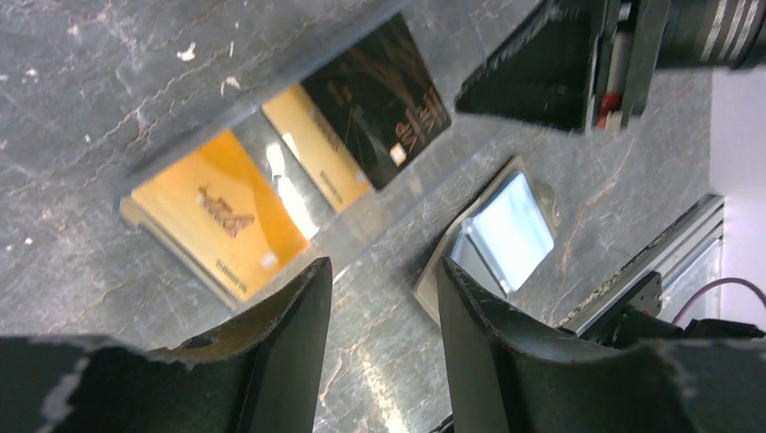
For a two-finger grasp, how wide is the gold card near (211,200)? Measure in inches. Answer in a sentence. To grasp the gold card near (211,200), the gripper must open about 2.3 in.
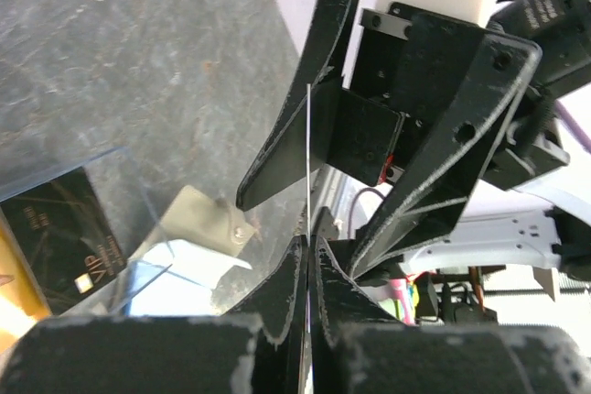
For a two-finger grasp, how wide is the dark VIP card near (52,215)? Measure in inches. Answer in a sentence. To grasp the dark VIP card near (52,215), the gripper must open about 2.3 in.
